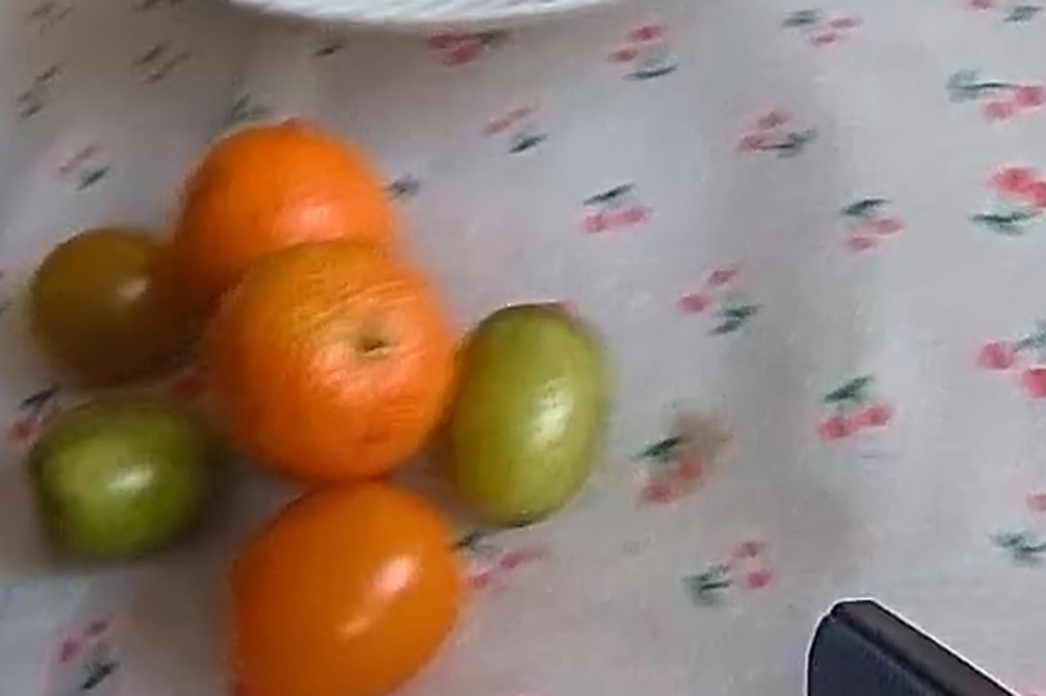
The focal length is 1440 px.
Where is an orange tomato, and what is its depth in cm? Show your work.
Position in the image: (343, 598)
Endpoints: (225, 623), (465, 575)
Span in the image = sqrt((465 - 225)^2 + (623 - 575)^2) = 245 px
True span: about 3.6 cm
Depth = focal length * true span / span in the image = 1440 * 3.6 / 245 = 21.2 cm
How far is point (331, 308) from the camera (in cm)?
20.9
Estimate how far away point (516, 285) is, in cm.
26.4
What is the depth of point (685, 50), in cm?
29.6
